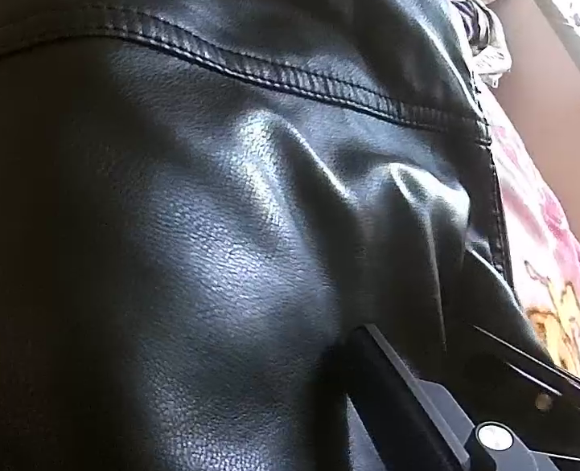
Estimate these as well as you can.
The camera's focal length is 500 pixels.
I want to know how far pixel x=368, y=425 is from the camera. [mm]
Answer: 102 mm.
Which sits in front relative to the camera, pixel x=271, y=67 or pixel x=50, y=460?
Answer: Pixel x=50, y=460.
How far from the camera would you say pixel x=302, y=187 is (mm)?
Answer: 116 mm.
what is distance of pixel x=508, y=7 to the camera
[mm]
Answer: 1709 mm.
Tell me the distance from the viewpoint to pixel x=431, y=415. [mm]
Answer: 87 mm.
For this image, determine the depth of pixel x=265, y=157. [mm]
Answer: 108 mm.
